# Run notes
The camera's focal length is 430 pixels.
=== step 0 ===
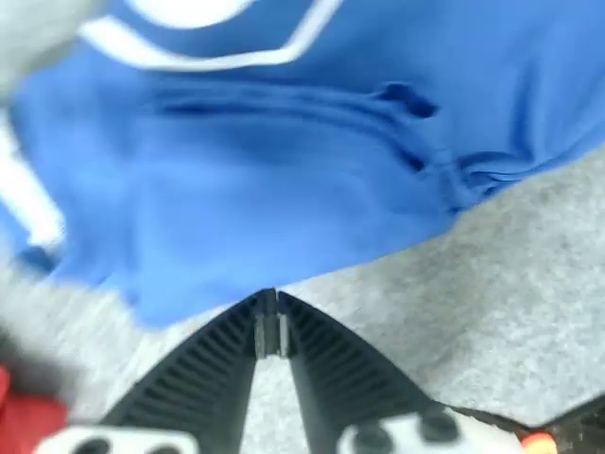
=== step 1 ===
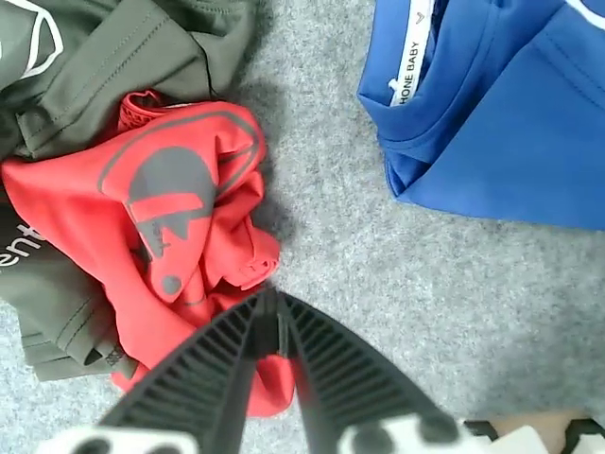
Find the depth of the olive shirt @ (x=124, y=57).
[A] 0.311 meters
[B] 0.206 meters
[B]
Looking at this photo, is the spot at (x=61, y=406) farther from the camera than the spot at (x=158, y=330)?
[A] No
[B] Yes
[B]
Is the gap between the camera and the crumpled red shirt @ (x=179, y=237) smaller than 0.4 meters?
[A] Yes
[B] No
[A]
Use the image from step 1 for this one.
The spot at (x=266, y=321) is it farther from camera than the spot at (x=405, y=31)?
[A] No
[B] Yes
[A]
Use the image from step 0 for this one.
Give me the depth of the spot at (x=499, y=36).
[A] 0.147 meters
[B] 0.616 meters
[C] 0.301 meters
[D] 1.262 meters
[A]
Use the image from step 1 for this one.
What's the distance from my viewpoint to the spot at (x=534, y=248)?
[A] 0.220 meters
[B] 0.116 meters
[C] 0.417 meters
[A]
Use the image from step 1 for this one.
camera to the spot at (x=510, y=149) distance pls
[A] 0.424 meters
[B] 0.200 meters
[B]
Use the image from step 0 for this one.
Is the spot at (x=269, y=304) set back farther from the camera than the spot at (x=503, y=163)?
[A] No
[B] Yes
[A]
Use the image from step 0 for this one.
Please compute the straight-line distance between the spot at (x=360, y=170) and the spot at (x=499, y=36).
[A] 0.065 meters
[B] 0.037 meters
[A]
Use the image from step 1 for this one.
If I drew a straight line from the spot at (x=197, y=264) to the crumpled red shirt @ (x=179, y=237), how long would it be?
0.016 meters
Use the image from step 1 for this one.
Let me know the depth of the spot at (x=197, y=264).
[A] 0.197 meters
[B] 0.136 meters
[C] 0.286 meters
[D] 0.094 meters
[A]
